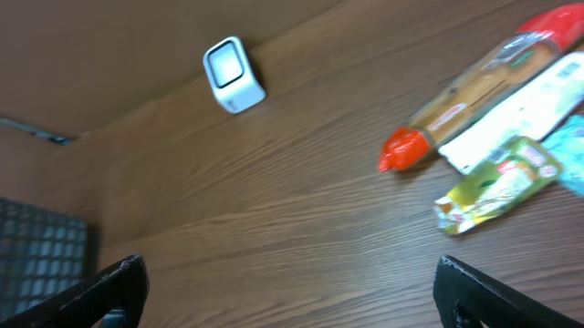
Give the horizontal offset in the image from the fingertips to the green packet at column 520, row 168. Use inches. Tell me briefly. Roughly 10 inches right for the green packet.
how far do the fingers have to go forward to get to the green packet
Use inches. Tell me briefly. 9 inches along the approach axis.
